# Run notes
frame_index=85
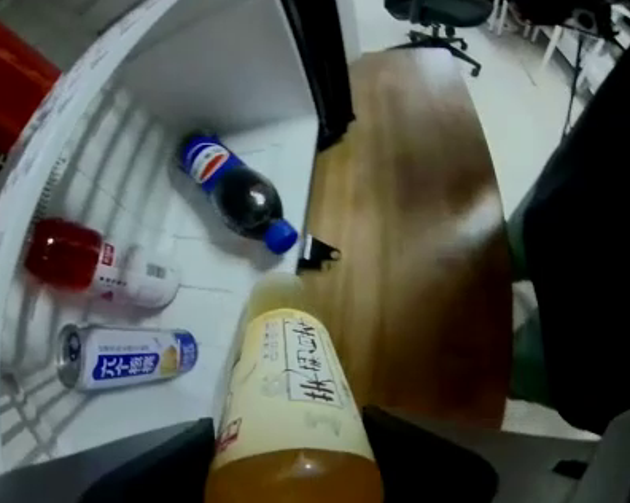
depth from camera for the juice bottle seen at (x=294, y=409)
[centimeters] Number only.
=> 6.4
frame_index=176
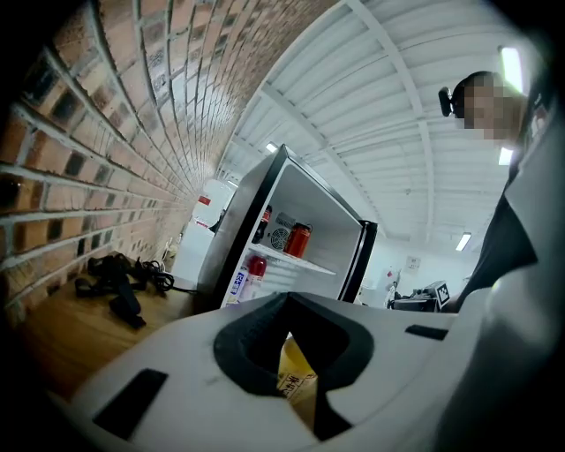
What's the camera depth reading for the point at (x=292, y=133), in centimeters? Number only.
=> 213.1
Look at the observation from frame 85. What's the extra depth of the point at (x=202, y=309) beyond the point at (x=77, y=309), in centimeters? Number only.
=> 8.8
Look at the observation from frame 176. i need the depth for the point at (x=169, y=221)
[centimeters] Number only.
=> 109.5
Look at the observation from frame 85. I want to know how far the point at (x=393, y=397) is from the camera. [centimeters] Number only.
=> 23.3
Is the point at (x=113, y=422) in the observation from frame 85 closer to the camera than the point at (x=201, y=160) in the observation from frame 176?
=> Yes
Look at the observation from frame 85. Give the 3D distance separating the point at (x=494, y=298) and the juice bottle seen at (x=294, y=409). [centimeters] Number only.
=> 28.6
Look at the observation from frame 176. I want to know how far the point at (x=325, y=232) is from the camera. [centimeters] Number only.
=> 55.7
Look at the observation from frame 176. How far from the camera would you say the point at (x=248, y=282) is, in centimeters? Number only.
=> 39.0
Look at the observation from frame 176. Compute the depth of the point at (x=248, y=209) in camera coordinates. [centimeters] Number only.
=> 23.4
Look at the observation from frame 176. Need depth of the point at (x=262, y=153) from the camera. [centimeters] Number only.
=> 300.8
